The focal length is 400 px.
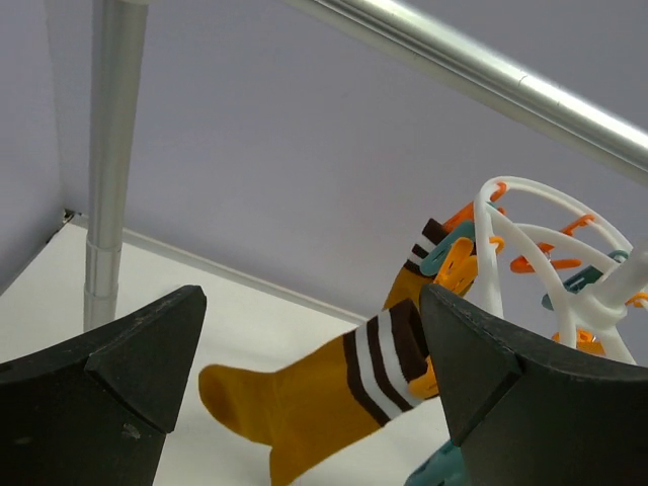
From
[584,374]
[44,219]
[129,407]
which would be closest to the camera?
[584,374]

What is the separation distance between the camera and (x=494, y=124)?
460mm

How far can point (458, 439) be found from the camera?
0.112m

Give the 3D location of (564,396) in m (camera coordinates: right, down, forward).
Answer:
(0.037, 0.023, 0.062)

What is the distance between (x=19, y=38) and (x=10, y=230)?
0.242m

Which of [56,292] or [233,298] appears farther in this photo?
[233,298]

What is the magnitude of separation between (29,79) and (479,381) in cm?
57.1

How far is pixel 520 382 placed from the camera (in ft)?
0.249

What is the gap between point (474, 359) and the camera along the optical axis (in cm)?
9.9

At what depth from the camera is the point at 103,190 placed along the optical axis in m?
0.224

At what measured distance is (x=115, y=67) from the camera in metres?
0.171

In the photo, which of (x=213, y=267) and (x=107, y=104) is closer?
(x=107, y=104)

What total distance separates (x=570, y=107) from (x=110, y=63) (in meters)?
0.190

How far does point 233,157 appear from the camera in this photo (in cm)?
54.2

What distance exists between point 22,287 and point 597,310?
2.079 ft

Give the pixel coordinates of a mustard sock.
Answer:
(305, 406)

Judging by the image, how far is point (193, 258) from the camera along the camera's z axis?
2.182 ft

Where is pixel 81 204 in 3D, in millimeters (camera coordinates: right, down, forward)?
(-395, -72, 631)
